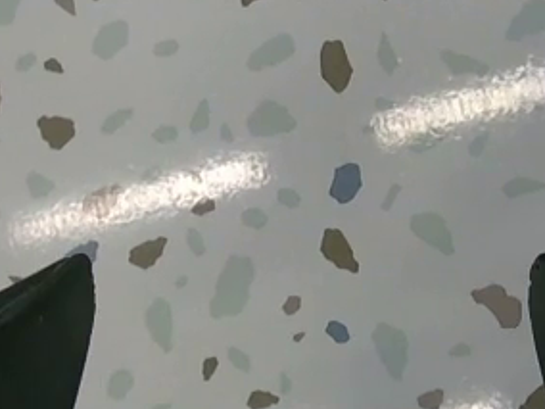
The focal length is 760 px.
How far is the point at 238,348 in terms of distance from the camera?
0.304 meters

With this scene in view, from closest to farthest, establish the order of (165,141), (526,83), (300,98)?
(526,83), (300,98), (165,141)

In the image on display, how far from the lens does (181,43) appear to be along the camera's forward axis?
0.314 metres

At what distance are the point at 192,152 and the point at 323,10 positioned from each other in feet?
0.255

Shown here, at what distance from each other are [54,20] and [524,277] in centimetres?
22.5

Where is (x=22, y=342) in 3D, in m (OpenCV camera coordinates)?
(-0.037, 0.021, 0.116)

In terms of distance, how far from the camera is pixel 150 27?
12.55 inches

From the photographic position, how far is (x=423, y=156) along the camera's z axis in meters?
0.278

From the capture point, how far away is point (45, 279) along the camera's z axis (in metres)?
0.131

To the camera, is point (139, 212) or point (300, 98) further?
point (139, 212)

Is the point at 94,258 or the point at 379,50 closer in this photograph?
the point at 379,50

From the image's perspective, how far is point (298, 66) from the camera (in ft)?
0.971

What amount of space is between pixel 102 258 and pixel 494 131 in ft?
0.557

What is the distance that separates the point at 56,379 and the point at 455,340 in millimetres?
178

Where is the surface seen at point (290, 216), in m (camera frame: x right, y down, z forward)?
(0.007, 0.004, 0.297)

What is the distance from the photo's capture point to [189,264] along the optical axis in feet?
1.023

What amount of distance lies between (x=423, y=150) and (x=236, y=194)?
0.251ft

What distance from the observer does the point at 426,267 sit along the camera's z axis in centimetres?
27.8

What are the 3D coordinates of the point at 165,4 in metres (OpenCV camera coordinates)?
(-0.044, -0.083, 0.316)

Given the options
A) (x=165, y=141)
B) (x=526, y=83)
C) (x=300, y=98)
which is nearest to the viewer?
(x=526, y=83)

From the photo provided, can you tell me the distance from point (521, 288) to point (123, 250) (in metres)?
0.162

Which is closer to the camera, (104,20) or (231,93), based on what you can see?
(231,93)

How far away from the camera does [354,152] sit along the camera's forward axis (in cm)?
28.8
